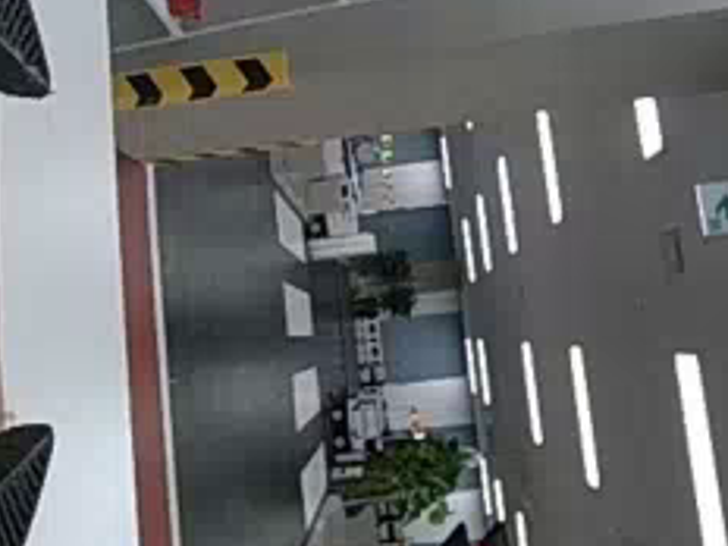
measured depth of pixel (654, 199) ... 421.9 centimeters
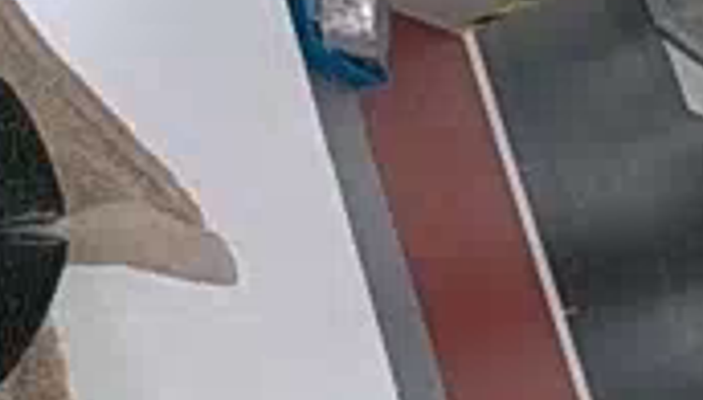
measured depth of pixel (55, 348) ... 31.7 centimeters
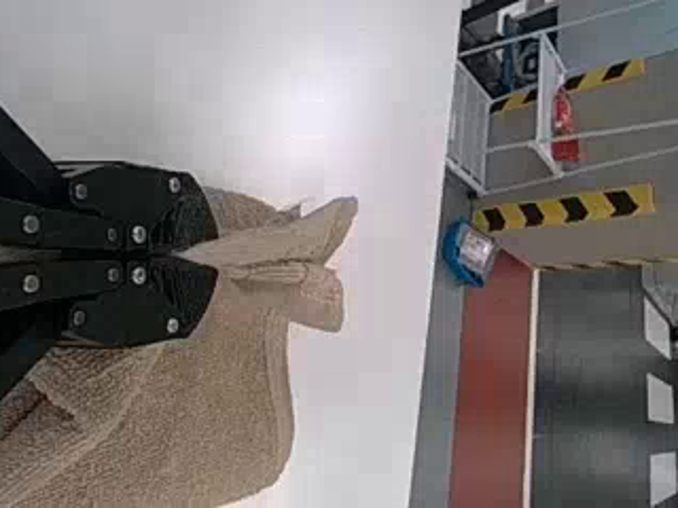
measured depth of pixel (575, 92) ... 206.9 centimeters
